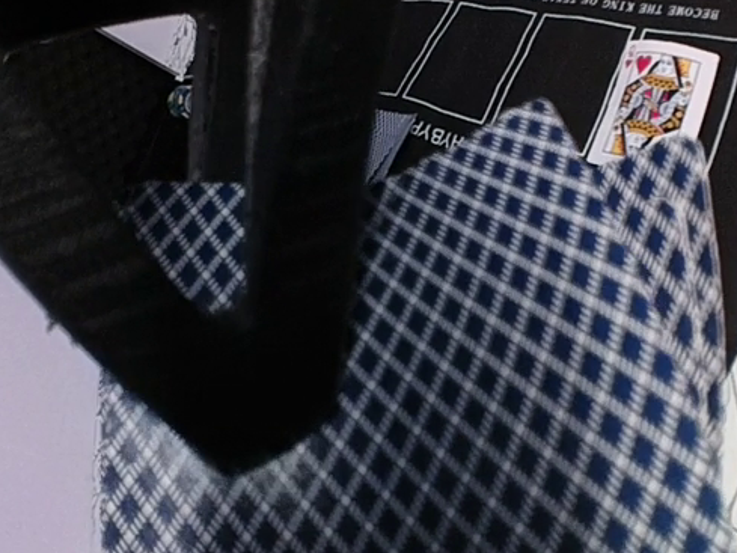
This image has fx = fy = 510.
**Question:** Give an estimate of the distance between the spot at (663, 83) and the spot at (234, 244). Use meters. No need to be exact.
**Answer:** Around 0.28 meters.

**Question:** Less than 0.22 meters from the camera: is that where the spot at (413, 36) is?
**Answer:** no

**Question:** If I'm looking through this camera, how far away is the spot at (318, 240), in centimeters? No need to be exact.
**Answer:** 5 centimeters, roughly.

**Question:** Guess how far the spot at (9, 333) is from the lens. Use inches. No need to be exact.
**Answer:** I'd say 19 inches.

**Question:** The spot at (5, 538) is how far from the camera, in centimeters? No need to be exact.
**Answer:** 43 centimeters or so.

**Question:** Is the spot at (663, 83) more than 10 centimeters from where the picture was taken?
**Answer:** yes

